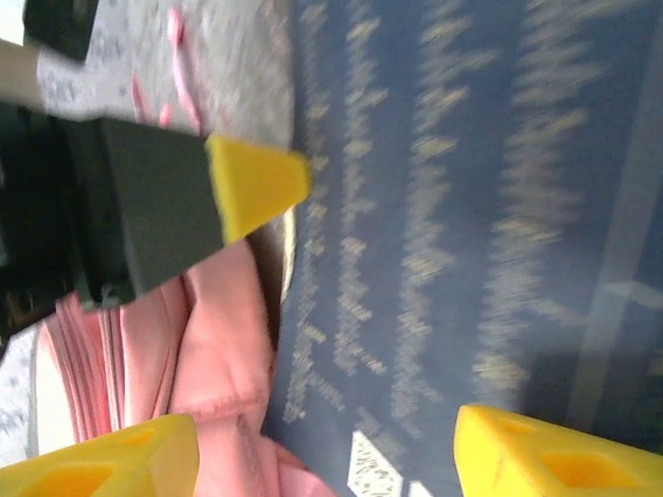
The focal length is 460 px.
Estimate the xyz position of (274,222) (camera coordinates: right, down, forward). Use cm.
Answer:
(-2.7, -1.2, 21.6)

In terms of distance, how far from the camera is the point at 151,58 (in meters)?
0.470

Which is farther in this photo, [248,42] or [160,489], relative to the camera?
[248,42]

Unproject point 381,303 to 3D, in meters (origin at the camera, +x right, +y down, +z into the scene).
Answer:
(0.016, 0.018, 0.145)

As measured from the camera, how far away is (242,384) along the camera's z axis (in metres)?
0.193

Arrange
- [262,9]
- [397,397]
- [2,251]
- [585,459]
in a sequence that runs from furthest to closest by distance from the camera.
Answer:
[262,9]
[397,397]
[2,251]
[585,459]

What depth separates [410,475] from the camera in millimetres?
140

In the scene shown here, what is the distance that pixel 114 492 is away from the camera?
60mm

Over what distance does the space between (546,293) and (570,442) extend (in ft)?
0.102

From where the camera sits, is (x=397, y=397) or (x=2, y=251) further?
(x=397, y=397)

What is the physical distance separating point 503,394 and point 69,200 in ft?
0.450

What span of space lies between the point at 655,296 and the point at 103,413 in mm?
223

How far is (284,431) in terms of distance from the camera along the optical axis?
0.194m

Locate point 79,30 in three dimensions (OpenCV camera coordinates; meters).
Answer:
(-0.091, -0.079, 0.163)

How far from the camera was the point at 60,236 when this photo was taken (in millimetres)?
136

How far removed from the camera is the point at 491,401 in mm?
111

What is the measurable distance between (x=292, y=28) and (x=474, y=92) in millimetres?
99

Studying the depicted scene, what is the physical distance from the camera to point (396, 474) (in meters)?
0.145

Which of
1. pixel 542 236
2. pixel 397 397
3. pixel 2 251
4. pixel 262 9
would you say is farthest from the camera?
pixel 262 9

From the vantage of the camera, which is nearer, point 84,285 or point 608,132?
point 608,132

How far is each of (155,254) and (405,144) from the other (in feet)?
0.272

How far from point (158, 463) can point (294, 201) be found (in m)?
0.106

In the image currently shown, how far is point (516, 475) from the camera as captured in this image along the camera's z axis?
66 millimetres
